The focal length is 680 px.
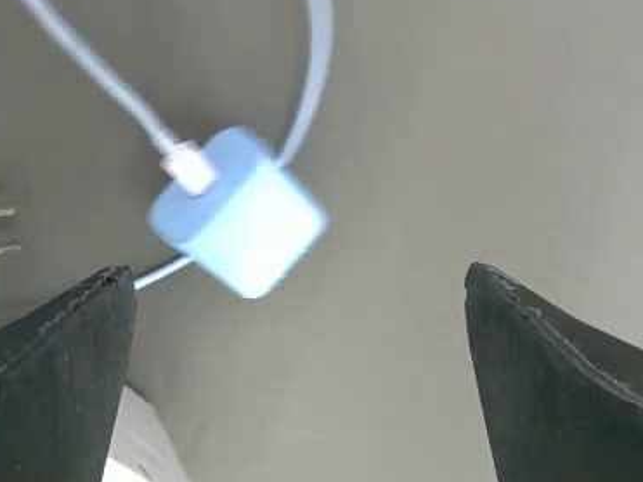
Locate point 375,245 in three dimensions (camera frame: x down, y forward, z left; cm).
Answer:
(0.1, 27.6, -2.1)

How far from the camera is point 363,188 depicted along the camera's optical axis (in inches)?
10.60

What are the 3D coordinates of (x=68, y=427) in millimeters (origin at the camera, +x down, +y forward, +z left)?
(30, 109, 41)

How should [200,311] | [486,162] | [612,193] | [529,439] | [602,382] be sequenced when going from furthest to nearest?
[612,193] → [486,162] → [200,311] → [529,439] → [602,382]

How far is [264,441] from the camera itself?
27.8 centimetres

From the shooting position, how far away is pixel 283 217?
0.227m

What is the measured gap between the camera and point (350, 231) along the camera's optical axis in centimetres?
27.1

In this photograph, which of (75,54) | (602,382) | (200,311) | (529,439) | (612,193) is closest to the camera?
(602,382)

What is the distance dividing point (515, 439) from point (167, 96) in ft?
0.565

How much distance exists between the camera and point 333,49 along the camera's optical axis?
10.02 inches

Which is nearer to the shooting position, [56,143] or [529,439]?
[529,439]

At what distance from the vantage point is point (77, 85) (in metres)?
0.229

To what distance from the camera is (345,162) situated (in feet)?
0.869

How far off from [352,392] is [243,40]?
148mm

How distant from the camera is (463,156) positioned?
0.920 feet

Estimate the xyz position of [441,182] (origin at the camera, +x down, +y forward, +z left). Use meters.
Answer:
(-0.024, 0.279, -0.049)

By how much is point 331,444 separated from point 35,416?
8.07 inches

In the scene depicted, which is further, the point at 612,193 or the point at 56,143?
the point at 612,193

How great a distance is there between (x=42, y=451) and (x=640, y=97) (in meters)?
0.289

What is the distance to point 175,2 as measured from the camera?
23.4cm

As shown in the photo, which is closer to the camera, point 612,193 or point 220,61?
point 220,61

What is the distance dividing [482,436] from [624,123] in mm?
152

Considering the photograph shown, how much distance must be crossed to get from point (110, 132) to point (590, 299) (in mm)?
222
